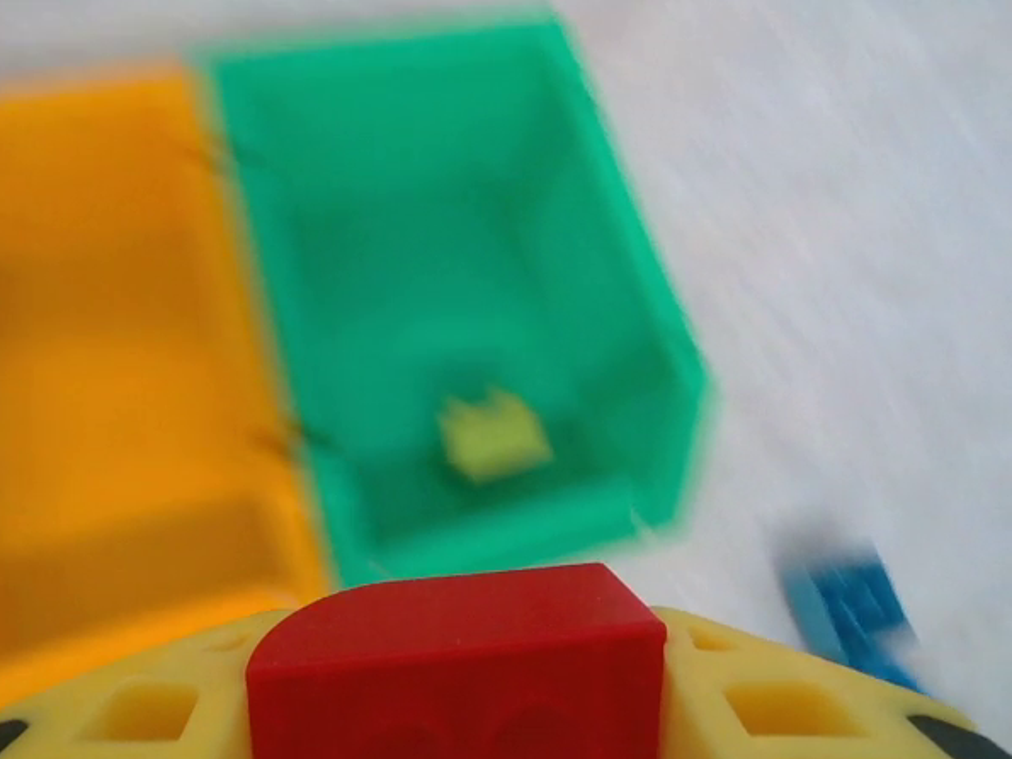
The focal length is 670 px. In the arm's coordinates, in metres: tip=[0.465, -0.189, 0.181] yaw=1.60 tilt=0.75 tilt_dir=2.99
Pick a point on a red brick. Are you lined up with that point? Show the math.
Red brick: pixel (456, 683)
Spot straight below the gripper: (463, 648)
Error right in the picture ≈ -0.005 m
Error up in the picture ≈ -0.001 m
Picture right, in the arm's axes = (cos(yaw), sin(yaw)) = (cos(1.60), sin(1.60)) = (-0.029, 1.000)
Picture up, in the arm's axes = (-sin(yaw), cos(yaw)) = (-1.000, -0.029)
Move = error right · picture right + error up · picture up = -0.005 · (-0.029, 1.000) + (-0.001) · (-1.000, -0.029) = (0.001, -0.005) m
Goal = tip + move = (0.465, -0.189) + (0.001, -0.005) = (0.466, -0.194) m
Distance to move = √(0.001² + (-0.005)²) = 0.005 m
Lined up (within 0.02 m)? 0.005 < 0.02, so yes
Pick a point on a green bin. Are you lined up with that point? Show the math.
Green bin: pixel (434, 223)
Spot straight below the gripper: (463, 648)
Error right in the picture ≈ 0.016 m, ignoring height (the point only appears left of the landing spot because of the viewpoint)
Error up in the picture ≈ 0.156 m
Picture right, in the arm's axes = (cos(yaw), sin(yaw)) = (cos(1.60), sin(1.60)) = (-0.029, 1.000)
Picture up, in the arm's axes = (-sin(yaw), cos(yaw)) = (-1.000, -0.029)
Move = error right · picture right + error up · picture up = 0.016 · (-0.029, 1.000) + 0.156 · (-1.000, -0.029) = (-0.156, 0.011) m
Goal = tip + move = (0.465, -0.189) + (-0.156, 0.011) = (0.309, -0.178) m
Distance to move = √((-0.156)² + 0.011²) = 0.156 m
Lined up (within 0.02 m)? 0.156 ≥ 0.02, so no
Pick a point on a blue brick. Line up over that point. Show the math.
Blue brick: pixel (851, 606)
Spot straight below the gripper: (463, 648)
Error right in the picture ≈ 0.170 m
Error up in the picture ≈ -0.001 m
Picture right, in the arm's axes = (cos(yaw), sin(yaw)) = (cos(1.60), sin(1.60)) = (-0.029, 1.000)
Picture up, in the arm's axes = (-sin(yaw), cos(yaw)) = (-1.000, -0.029)
Move = error right · picture right + error up · picture up = 0.170 · (-0.029, 1.000) + (-0.001) · (-1.000, -0.029) = (-0.004, 0.170) m
Goal = tip + move = (0.465, -0.189) + (-0.004, 0.170) = (0.461, -0.019) m
Distance to move = √((-0.004)² + 0.170²) = 0.170 m
Lined up before the move (within 0.02 m)? 0.170 ≥ 0.02, so no
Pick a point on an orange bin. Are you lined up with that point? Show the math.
Orange bin: pixel (77, 325)
Spot straight below the gripper: (463, 648)
Error right in the picture ≈ -0.120 m
Error up in the picture ≈ 0.105 m
Picture right, in the arm's axes = (cos(yaw), sin(yaw)) = (cos(1.60), sin(1.60)) = (-0.029, 1.000)
Picture up, in the arm's axes = (-sin(yaw), cos(yaw)) = (-1.000, -0.029)
Move = error right · picture right + error up · picture up = -0.120 · (-0.029, 1.000) + 0.105 · (-1.000, -0.029) = (-0.102, -0.123) m
Goal = tip + move = (0.465, -0.189) + (-0.102, -0.123) = (0.363, -0.312) m
Distance to move = √((-0.102)² + (-0.123)²) = 0.160 m
Lined up (within 0.02 m)? 0.160 ≥ 0.02, so no
